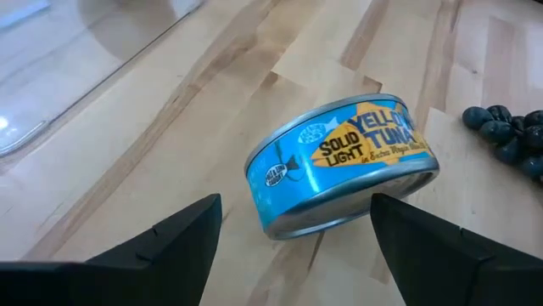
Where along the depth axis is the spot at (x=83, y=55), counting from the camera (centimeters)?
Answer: about 20.2 cm
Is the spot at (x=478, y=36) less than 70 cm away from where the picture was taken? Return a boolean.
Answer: true
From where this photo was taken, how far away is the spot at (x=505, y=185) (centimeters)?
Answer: about 20.2 cm
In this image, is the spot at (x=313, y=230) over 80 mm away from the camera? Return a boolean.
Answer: true
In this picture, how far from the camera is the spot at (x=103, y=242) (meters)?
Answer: about 0.143 m
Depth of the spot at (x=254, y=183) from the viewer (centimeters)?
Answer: about 12.0 cm
